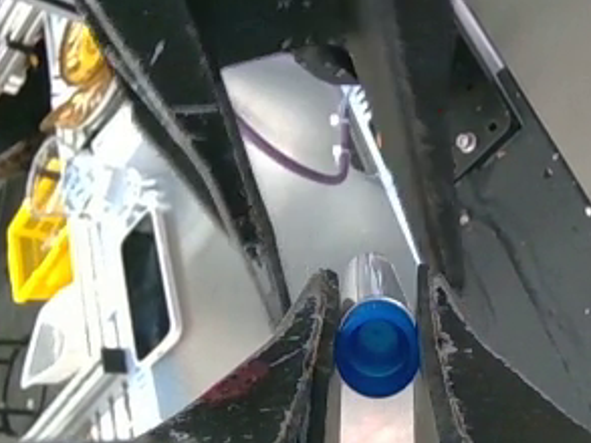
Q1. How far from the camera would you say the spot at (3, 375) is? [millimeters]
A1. 3116

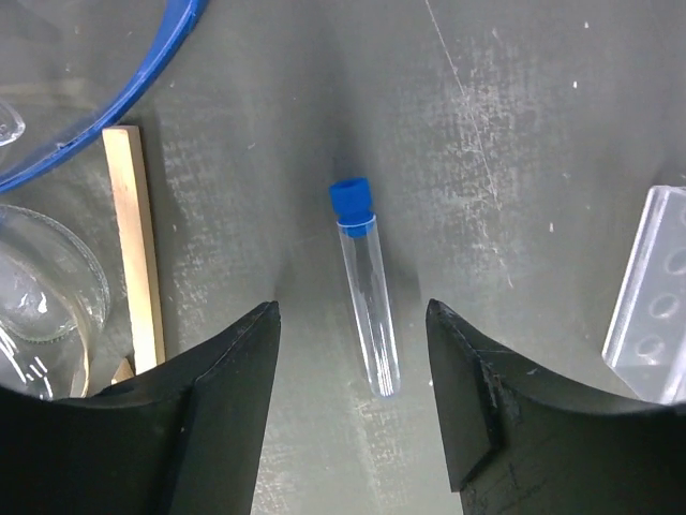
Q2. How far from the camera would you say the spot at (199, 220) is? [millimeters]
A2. 142

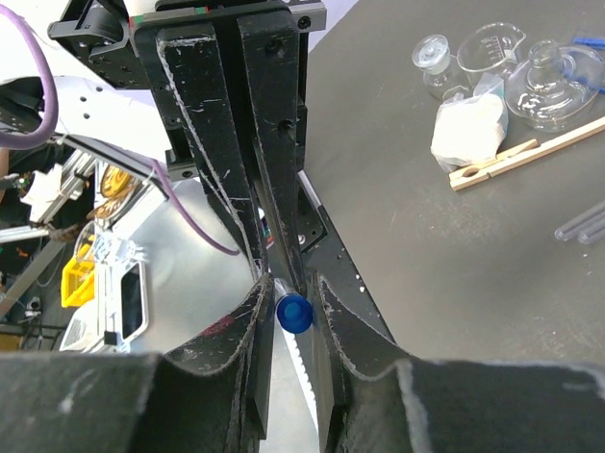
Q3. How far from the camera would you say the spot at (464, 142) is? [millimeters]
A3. 392

